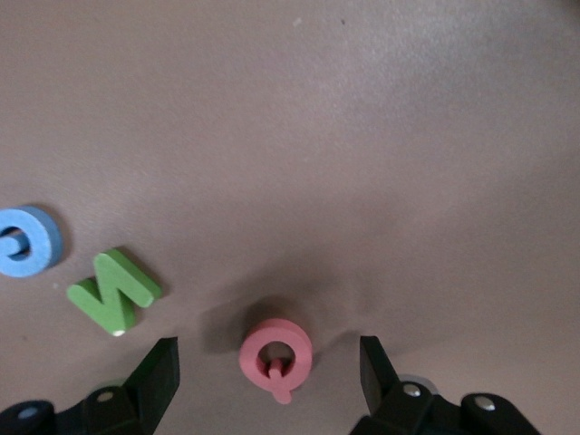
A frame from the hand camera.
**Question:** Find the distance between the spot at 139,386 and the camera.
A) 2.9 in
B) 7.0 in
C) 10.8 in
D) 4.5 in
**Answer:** D

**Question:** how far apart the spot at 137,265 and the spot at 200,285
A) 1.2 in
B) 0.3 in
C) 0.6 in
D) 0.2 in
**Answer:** A

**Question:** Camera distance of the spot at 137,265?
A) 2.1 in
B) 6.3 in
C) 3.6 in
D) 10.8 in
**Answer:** B

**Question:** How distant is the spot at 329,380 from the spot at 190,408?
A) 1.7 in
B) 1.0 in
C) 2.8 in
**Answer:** C

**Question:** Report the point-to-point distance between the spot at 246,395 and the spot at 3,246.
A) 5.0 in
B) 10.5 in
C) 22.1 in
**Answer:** A

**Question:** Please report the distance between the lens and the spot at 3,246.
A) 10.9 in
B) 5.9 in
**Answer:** B

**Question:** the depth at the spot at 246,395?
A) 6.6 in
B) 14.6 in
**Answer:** A

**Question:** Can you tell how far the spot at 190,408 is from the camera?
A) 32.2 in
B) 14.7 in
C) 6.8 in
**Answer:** C

